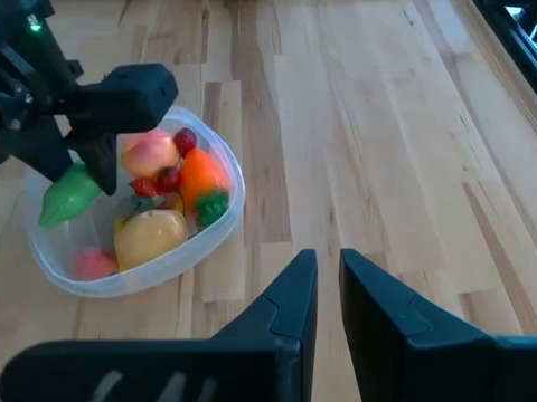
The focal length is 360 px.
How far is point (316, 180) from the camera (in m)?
0.370
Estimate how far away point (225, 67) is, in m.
0.472
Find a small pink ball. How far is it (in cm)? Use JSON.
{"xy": [95, 261], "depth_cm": 28.7}
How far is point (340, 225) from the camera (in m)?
0.341
